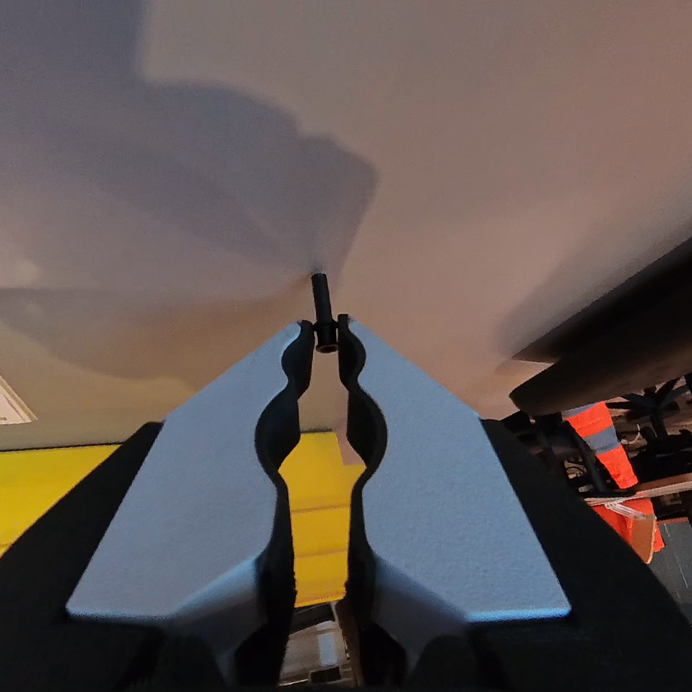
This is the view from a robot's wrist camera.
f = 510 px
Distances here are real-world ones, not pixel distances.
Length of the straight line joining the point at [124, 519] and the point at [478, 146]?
10.6 centimeters
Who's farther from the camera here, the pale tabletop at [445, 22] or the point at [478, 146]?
the point at [478, 146]
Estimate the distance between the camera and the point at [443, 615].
6.3 centimeters
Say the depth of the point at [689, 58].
10.8 centimeters
